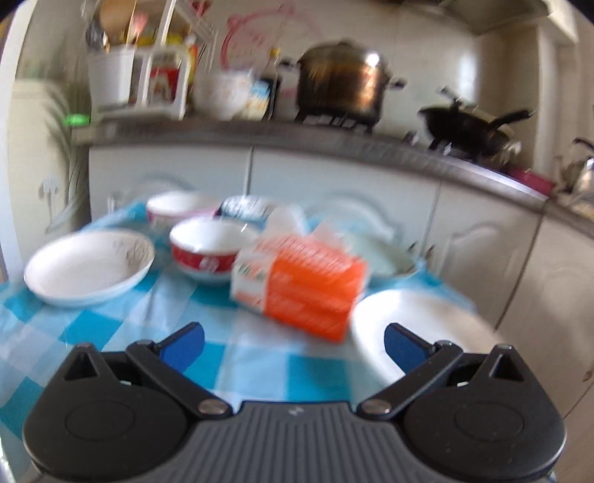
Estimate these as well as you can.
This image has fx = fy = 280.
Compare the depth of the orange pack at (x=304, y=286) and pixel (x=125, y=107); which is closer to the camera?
orange pack at (x=304, y=286)

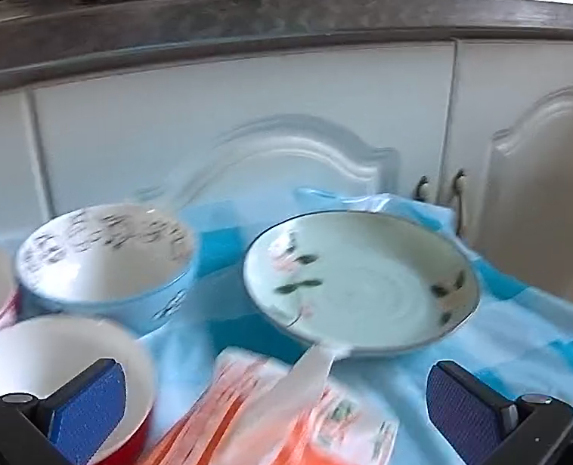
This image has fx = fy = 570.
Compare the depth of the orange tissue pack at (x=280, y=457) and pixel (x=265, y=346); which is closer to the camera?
orange tissue pack at (x=280, y=457)

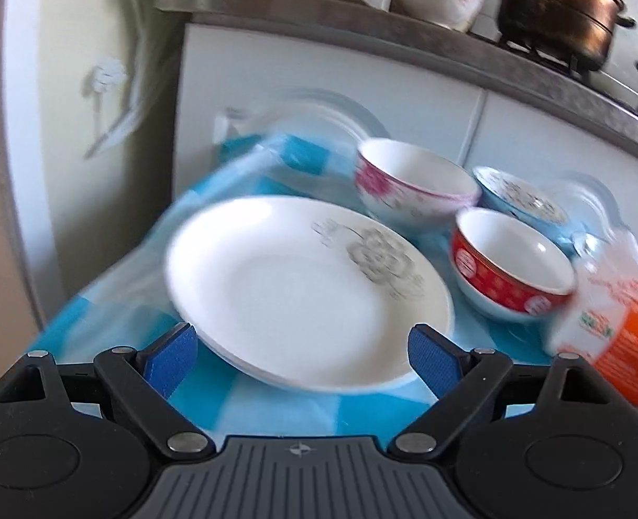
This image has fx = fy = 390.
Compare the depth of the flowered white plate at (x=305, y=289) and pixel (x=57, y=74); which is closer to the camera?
flowered white plate at (x=305, y=289)

